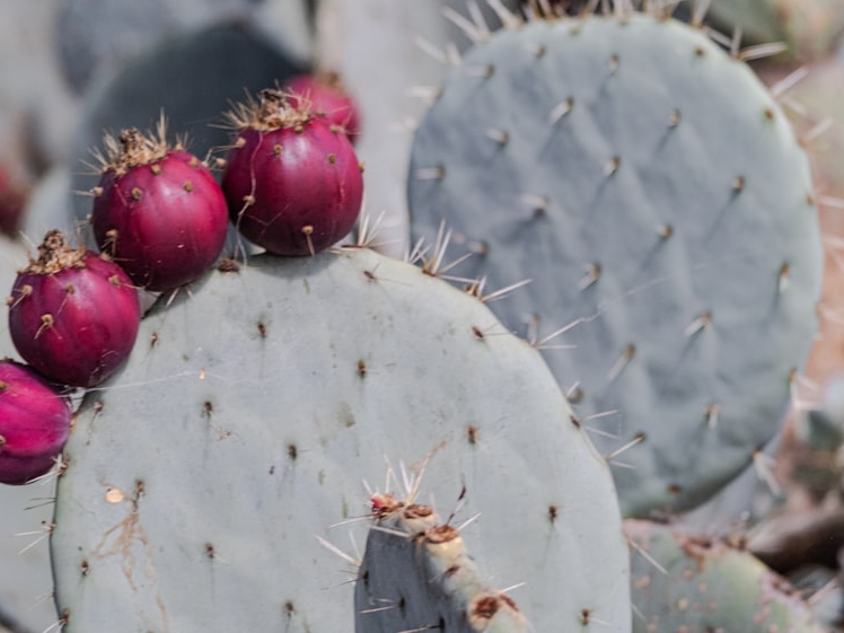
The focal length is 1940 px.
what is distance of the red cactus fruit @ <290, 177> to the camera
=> about 71.7 cm
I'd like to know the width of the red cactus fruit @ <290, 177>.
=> about 5.1 cm
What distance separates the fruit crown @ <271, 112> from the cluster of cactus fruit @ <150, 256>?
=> about 7.4 cm
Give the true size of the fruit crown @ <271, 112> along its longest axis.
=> about 3.3 cm
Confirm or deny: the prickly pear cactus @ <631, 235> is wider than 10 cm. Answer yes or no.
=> yes
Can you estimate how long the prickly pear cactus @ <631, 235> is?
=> about 22.5 cm
